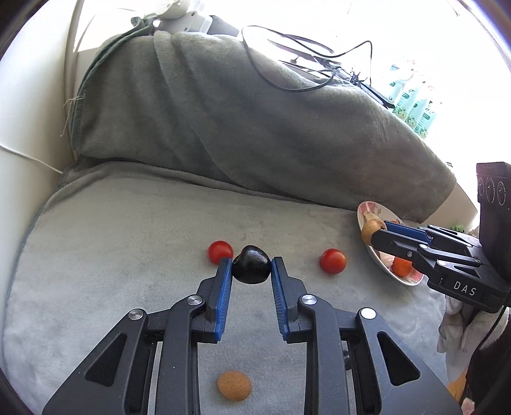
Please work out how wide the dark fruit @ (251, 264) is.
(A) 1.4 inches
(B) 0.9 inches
B
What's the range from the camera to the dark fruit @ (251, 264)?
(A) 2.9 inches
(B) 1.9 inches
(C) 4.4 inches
C
